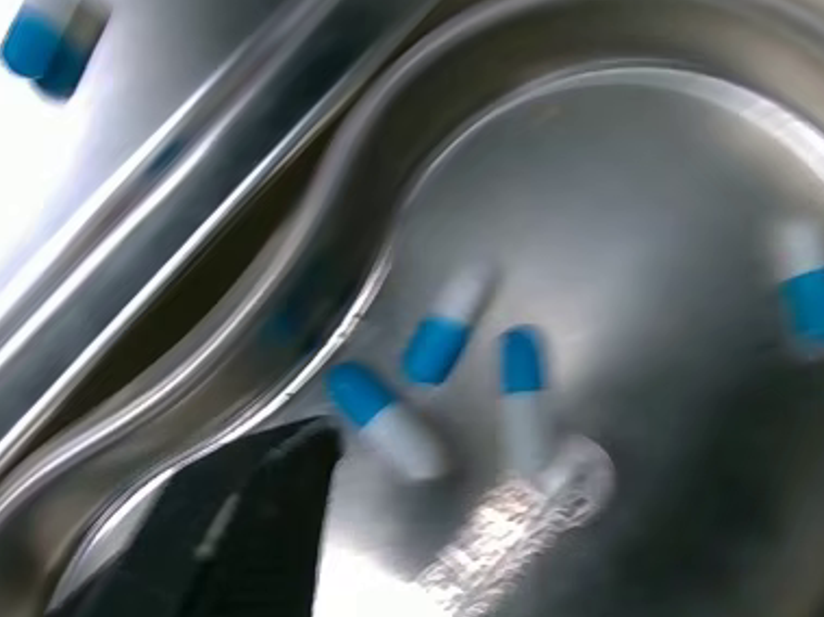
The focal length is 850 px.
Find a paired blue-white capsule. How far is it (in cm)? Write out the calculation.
Pixel: (440, 337)
Edge pixels: (416, 381), (483, 264)
Size in the image = √((483 − 416)² + (381 − 264)²) = 135 px
True size ≈ 2.2 cm
Distance = focal length × true size / size in the image = 850 × 2.2 / 135 = 13.9 cm
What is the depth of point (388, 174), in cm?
13.0
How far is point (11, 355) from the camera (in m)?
0.126
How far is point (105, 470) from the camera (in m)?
0.127
